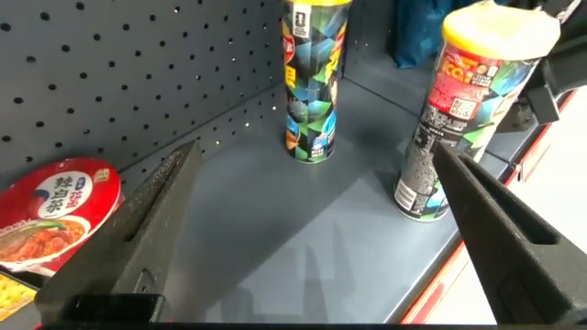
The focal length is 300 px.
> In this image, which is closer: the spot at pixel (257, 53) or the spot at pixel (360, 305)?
the spot at pixel (360, 305)
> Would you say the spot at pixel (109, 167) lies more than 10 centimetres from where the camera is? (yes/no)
yes
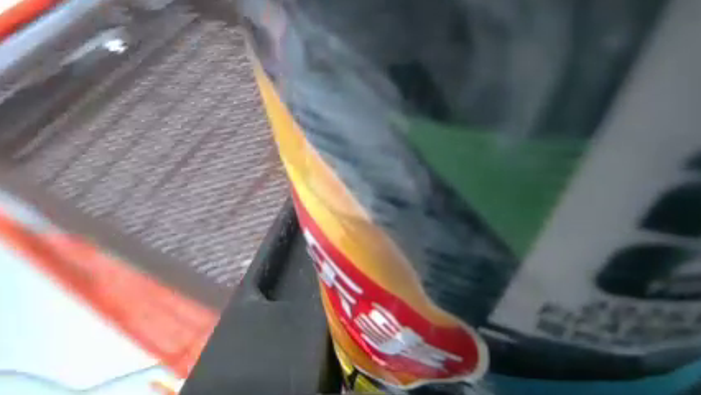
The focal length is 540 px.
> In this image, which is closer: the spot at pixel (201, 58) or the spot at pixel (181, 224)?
the spot at pixel (181, 224)
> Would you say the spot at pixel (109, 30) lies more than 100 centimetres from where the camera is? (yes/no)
no
